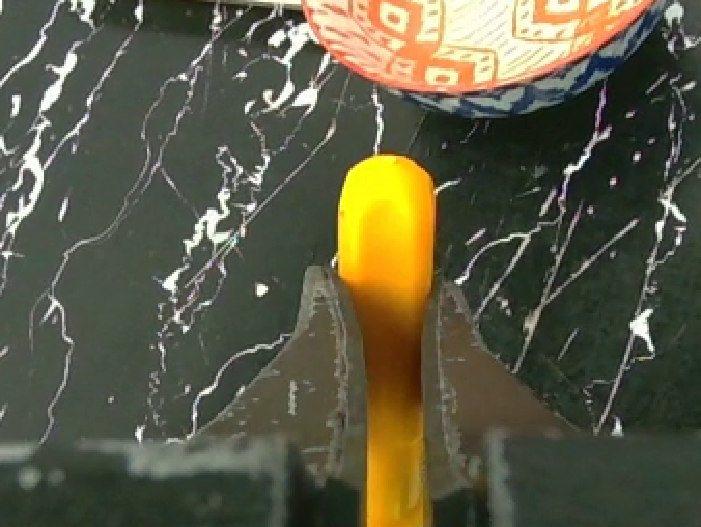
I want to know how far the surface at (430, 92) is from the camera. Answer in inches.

8.1 inches.

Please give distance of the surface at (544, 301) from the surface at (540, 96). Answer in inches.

2.4 inches.

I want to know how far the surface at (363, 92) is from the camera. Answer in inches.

11.3 inches.

